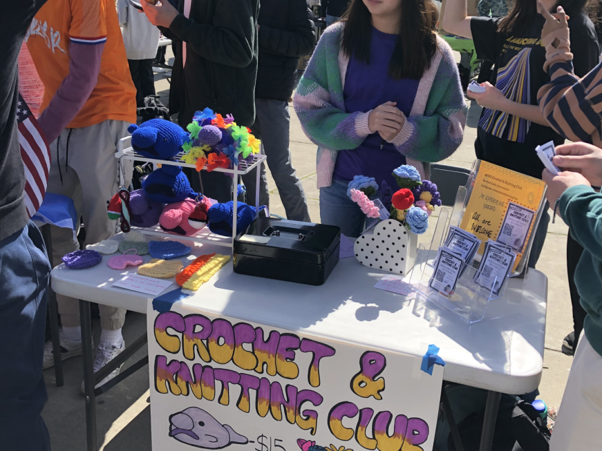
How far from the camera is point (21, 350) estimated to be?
1405 mm

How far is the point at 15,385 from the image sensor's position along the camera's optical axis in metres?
1.42

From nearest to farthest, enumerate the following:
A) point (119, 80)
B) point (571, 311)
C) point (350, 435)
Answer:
1. point (350, 435)
2. point (119, 80)
3. point (571, 311)

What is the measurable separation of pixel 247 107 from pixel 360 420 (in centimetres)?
158

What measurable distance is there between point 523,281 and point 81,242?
2.16 metres

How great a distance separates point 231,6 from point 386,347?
1.61 m

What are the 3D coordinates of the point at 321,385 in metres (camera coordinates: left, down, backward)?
(-0.05, 0.41, -1.47)

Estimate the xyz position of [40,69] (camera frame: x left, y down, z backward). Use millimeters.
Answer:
(986, -593, -2146)

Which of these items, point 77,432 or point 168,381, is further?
point 77,432

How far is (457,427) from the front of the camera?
5.85ft

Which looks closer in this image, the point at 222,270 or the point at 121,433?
the point at 222,270

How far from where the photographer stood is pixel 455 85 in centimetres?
199

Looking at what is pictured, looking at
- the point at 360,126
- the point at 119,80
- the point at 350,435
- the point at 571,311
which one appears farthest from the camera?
the point at 571,311

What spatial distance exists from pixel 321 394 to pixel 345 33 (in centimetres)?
124

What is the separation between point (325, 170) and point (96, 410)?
1276 millimetres

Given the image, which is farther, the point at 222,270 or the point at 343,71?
the point at 343,71

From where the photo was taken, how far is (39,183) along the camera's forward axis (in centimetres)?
176

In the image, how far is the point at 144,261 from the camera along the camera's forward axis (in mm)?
1757

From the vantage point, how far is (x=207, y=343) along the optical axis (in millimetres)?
1535

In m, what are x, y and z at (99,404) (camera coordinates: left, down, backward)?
(0.80, 0.71, -2.31)

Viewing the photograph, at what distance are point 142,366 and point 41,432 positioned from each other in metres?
0.45

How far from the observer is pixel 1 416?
4.70 feet

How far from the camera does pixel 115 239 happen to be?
1854mm
